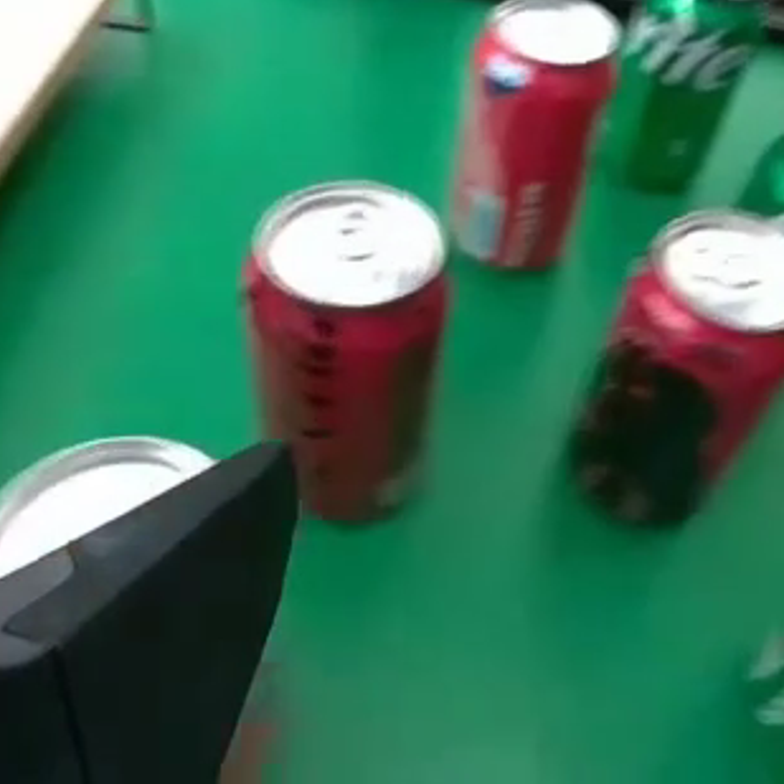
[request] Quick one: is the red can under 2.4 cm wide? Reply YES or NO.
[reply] NO
